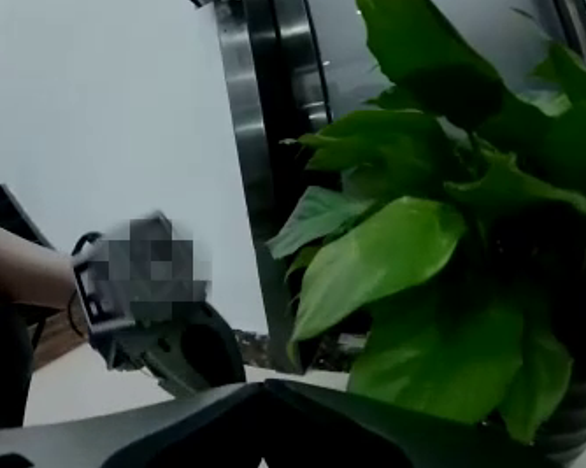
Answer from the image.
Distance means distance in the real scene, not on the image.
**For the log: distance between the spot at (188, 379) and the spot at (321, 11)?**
approx 80.6 centimeters

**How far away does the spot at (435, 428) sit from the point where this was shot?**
That's 5.5 centimeters.

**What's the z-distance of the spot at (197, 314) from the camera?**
That's 23.6 centimeters.

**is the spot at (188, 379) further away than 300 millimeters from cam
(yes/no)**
No.

